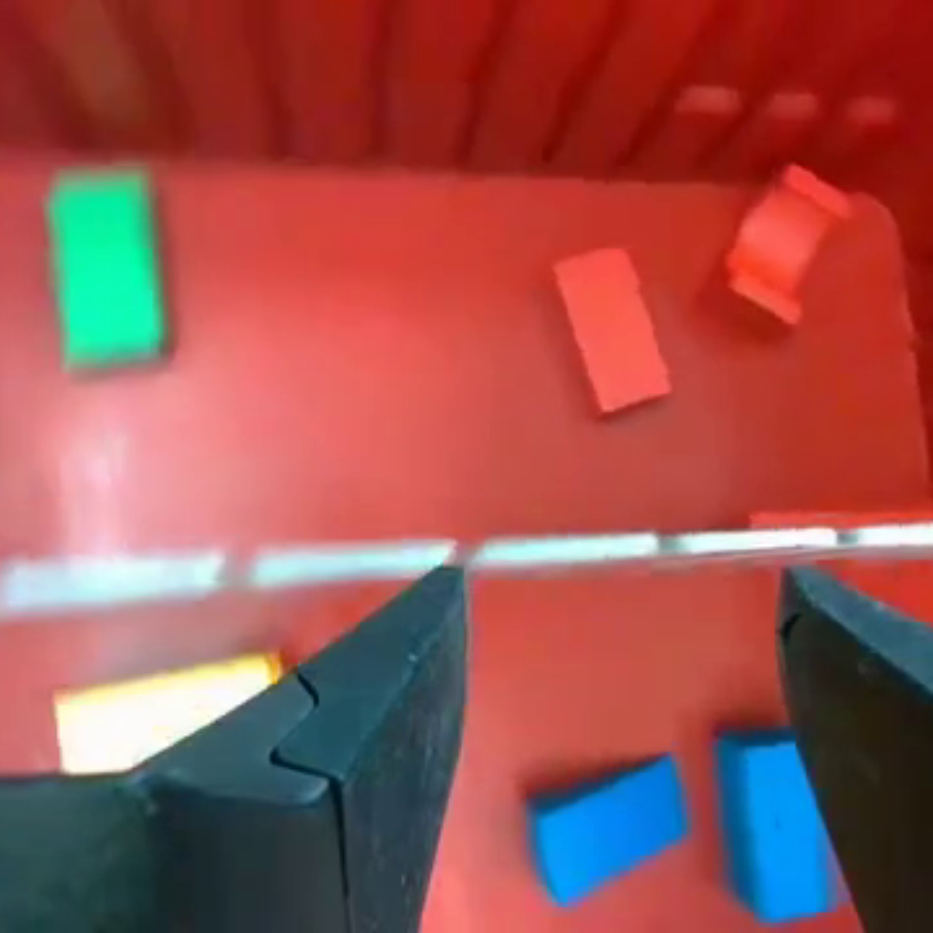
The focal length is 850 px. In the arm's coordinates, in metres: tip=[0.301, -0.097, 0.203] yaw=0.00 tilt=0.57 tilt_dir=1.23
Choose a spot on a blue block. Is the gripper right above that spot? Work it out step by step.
Blue block: at (605, 825)
Going straight down, the gripper lands at: (473, 609)
Gap right in the image: about 0.046 m
Gap up in the image: about -0.075 m
Image right, in the arm's axes = (cos(yaw), sin(yaw)) = (cos(0.00), sin(0.00)) = (1.000, 0.000)
Image up, in the arm's axes = (-sin(yaw), cos(yaw)) = (0.000, 1.000)
Move = gap right * image right + gap up * image up = 0.046 * (1.000, 0.000) + (-0.075) * (0.000, 1.000) = (0.046, -0.075) m
New position = tip + move = (0.301, -0.097) + (0.046, -0.075) = (0.347, -0.172) m
Length of the move = sqrt(0.046^2 + (-0.075)^2) = 0.088 m
Lined up (within 0.02 m)? 0.088 >= 0.02, so no
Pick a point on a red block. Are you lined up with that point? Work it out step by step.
Red block: at (599, 283)
Going straight down, the gripper lands at: (473, 609)
Gap right in the image: about 0.044 m
Gap up in the image: about 0.122 m
Image right, in the arm's axes = (cos(yaw), sin(yaw)) = (cos(0.00), sin(0.00)) = (1.000, 0.000)
Image up, in the arm's axes = (-sin(yaw), cos(yaw)) = (0.000, 1.000)
Move = gap right * image right + gap up * image up = 0.044 * (1.000, 0.000) + 0.122 * (0.000, 1.000) = (0.044, 0.122) m
New position = tip + move = (0.301, -0.097) + (0.044, 0.122) = (0.345, 0.025) m
Length of the move = sqrt(0.044^2 + 0.122^2) = 0.130 m
Lined up (within 0.02 m)? 0.130 >= 0.02, so no
